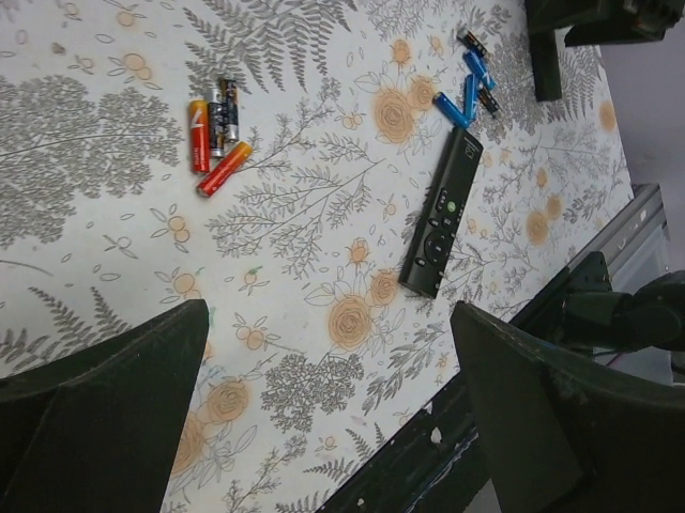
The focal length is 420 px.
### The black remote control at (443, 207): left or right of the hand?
Right, judging by the image.

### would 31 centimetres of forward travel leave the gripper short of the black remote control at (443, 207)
no

